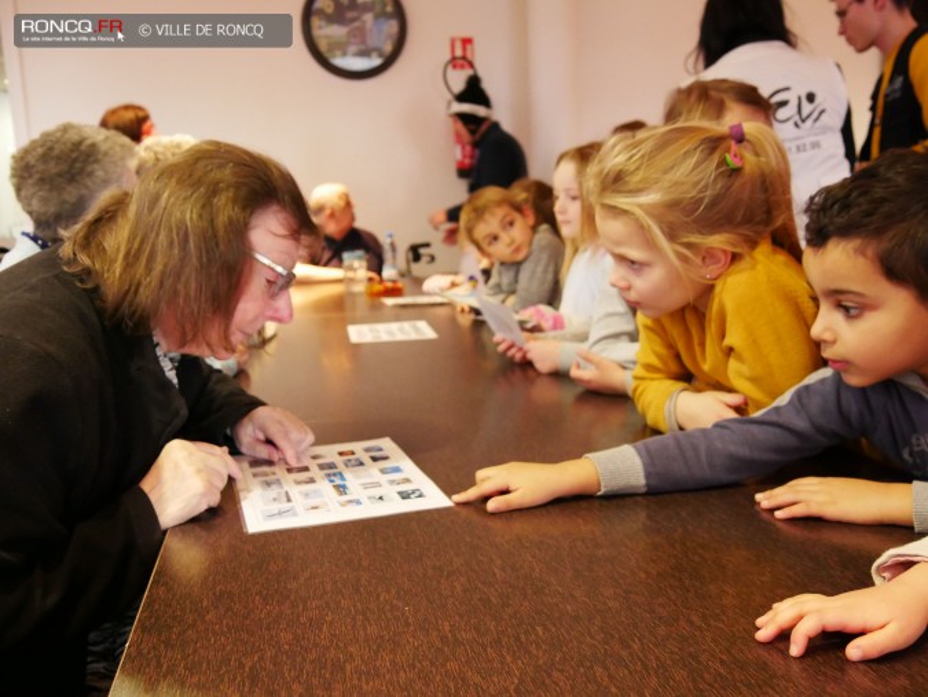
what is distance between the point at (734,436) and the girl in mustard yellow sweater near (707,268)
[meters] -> 0.32 m.
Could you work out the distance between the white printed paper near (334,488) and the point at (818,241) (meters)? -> 0.73 m.
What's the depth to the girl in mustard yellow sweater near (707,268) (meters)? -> 1.95 m.
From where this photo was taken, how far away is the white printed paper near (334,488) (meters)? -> 1.76 m.
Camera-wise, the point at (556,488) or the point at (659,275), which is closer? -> The point at (556,488).
